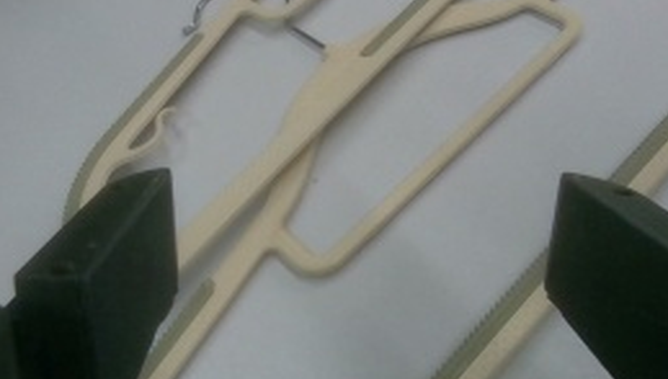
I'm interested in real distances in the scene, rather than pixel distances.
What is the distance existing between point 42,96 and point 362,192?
0.524 ft

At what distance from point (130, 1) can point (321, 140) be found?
0.14m

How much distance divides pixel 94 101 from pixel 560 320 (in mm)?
207

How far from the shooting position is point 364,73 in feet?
0.76

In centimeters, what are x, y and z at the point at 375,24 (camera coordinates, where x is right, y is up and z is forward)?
(1.8, 7.4, 24.9)

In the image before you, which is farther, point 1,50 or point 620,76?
point 1,50

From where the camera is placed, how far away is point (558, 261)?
0.11 m

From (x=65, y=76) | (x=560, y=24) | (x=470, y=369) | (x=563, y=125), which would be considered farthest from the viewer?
(x=65, y=76)

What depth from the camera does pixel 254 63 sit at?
24.6 cm

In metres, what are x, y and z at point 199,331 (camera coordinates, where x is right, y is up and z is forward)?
(-0.043, -0.046, 0.181)

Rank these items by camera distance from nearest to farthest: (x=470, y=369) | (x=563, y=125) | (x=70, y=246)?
1. (x=70, y=246)
2. (x=470, y=369)
3. (x=563, y=125)

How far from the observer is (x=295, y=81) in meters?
0.24

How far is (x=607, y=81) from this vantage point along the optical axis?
216mm

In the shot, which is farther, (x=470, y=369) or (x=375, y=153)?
(x=375, y=153)

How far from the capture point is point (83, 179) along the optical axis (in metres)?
0.22

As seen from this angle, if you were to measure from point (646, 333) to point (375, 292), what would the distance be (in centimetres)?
10.8

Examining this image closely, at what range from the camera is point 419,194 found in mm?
201

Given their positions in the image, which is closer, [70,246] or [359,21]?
[70,246]

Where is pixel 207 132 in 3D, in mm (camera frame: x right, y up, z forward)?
(-52, 24, 229)

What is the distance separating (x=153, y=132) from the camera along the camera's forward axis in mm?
233

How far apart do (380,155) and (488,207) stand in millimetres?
44

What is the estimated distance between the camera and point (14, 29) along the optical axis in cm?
28.2

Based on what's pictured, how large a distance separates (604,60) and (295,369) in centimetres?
16.6
